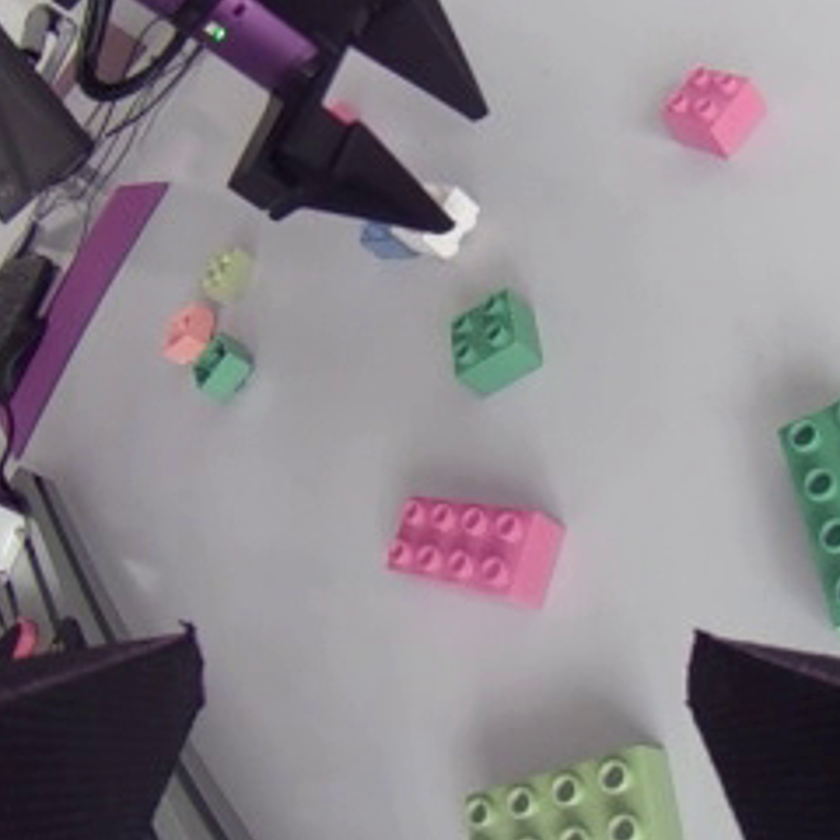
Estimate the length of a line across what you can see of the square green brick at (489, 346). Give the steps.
Physical size ≈ 3.7 cm
Opposite edges: (455, 367), (533, 320)
Apparent size = √((533 - 455)² + (367 - 320)²) = 91 px
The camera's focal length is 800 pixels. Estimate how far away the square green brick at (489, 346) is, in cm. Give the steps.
Distance from the camera = focal length × physical size / apparent size = 800 × 3.7 / 91 = 32.5 cm
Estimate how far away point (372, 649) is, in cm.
31.7
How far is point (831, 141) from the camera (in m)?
0.266
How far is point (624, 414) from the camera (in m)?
0.282
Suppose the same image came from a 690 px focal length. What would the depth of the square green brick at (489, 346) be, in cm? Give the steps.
Distance from the camera = focal length × physical size / apparent size = 690 × 3.7 / 91 = 28.1 cm
